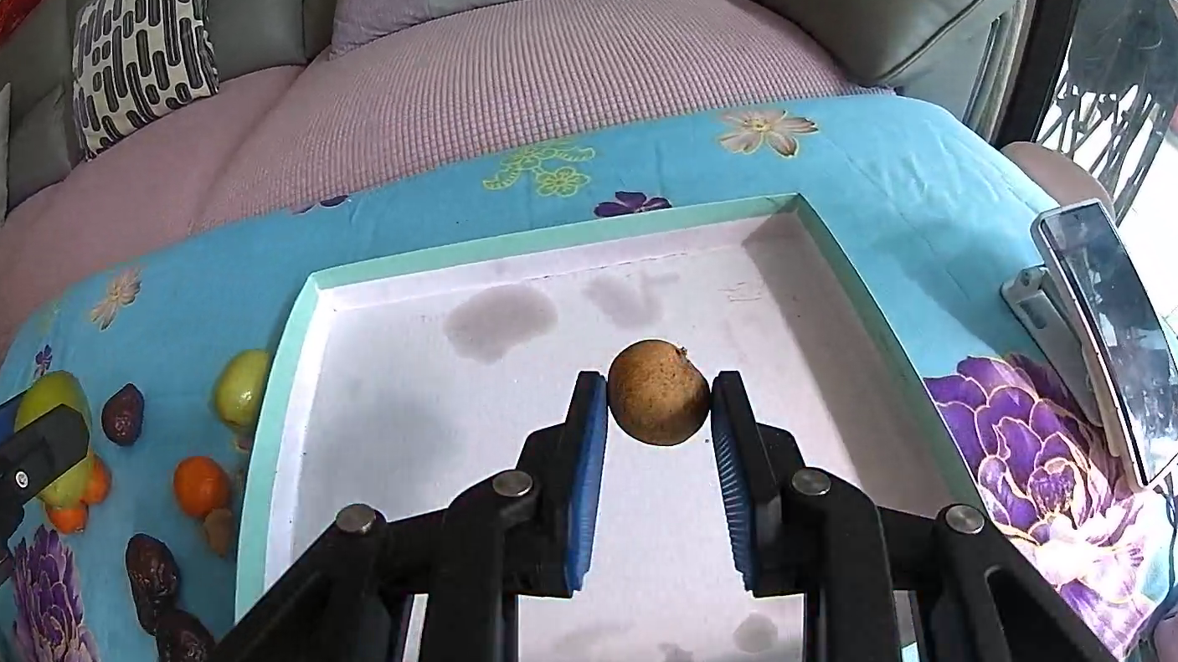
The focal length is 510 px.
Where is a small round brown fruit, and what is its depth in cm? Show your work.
Position in the image: (657, 389)
Opposite edges: (658, 339), (658, 445)
Apparent size = 445 − 339 = 106 px
Real size ≈ 2.5 cm
Depth = focal length × real size ÷ apparent size = 510 × 2.5 ÷ 106 = 12.0 cm
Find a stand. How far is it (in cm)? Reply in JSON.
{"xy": [1057, 338], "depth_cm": 22.4}
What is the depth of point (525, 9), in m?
0.611
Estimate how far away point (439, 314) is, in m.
0.265
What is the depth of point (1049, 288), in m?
0.241
